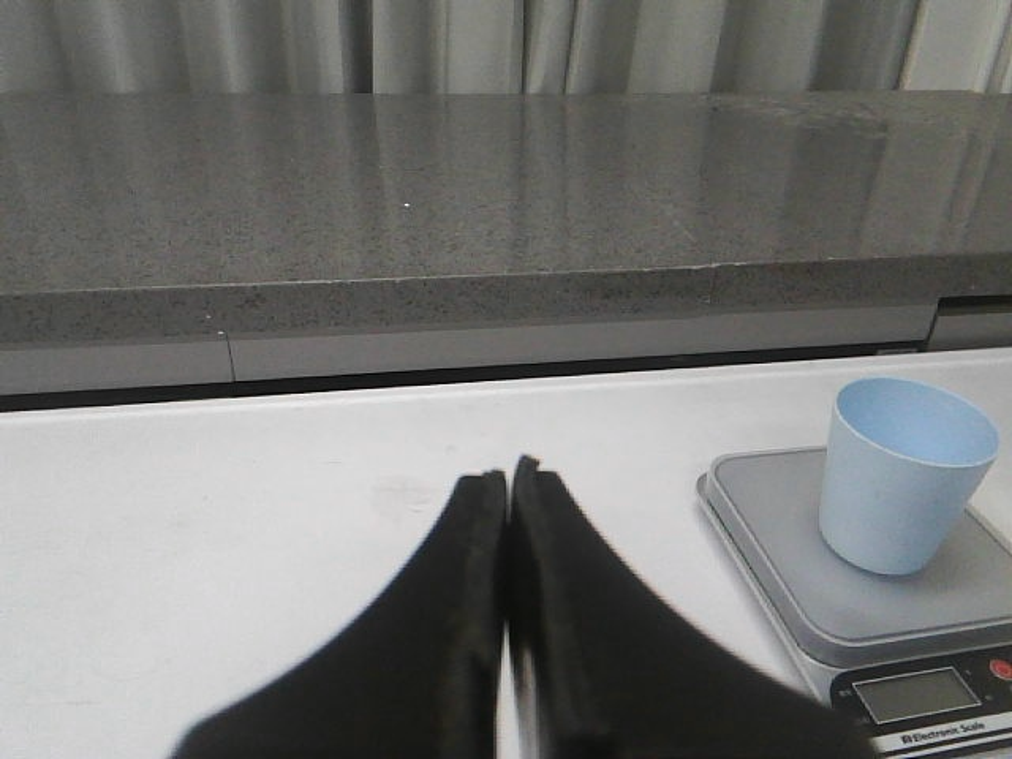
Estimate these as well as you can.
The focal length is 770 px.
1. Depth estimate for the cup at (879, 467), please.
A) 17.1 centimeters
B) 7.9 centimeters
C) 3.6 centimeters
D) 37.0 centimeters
D) 37.0 centimeters
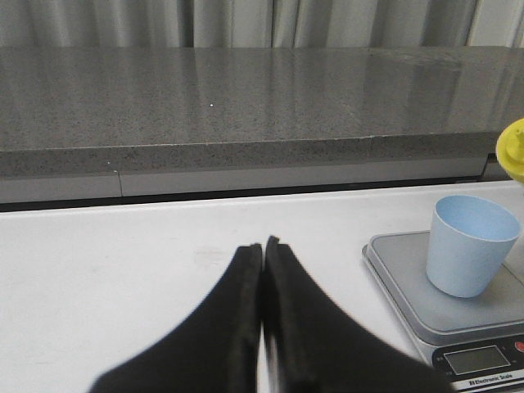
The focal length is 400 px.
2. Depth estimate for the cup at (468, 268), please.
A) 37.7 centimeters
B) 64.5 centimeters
A) 37.7 centimeters
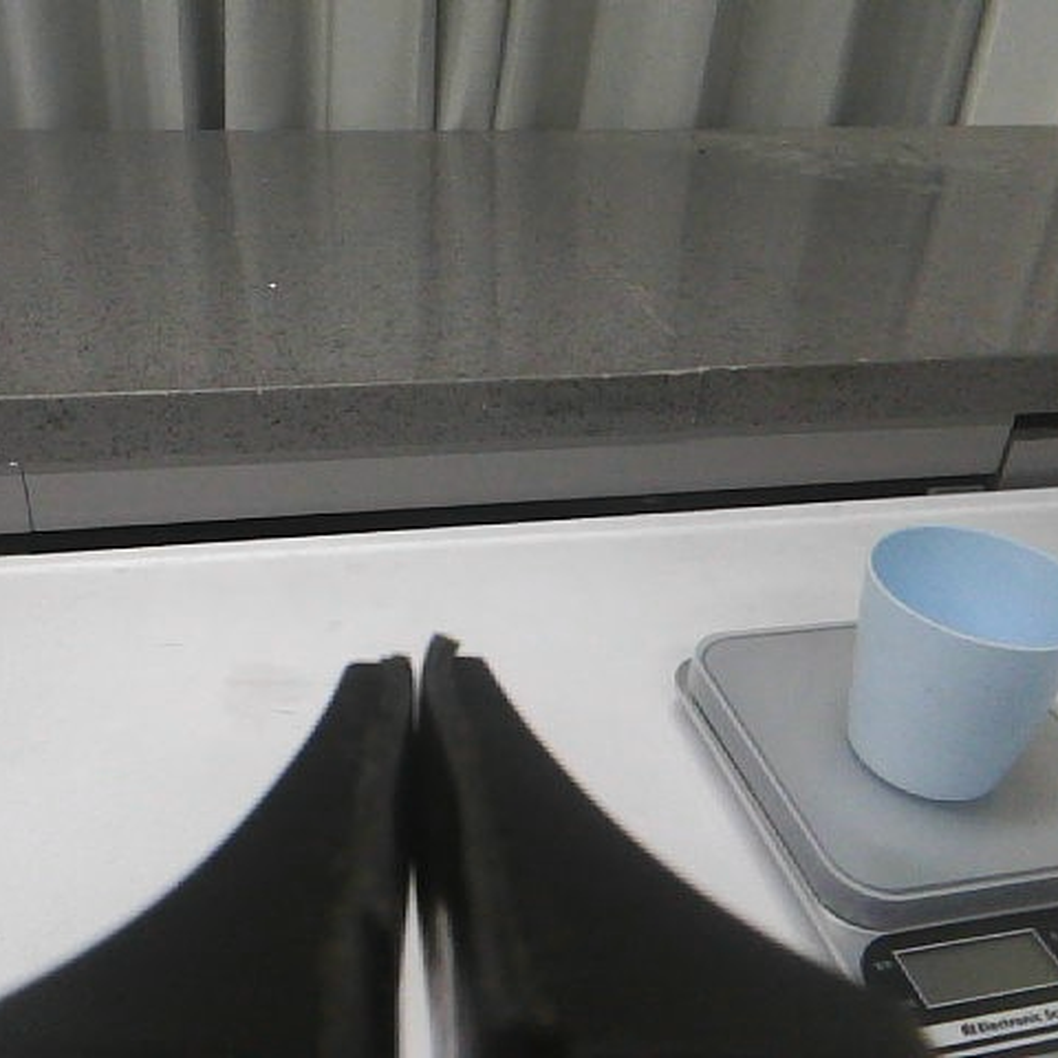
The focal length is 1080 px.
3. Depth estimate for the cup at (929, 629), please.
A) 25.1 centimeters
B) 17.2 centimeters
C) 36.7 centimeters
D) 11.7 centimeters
C) 36.7 centimeters
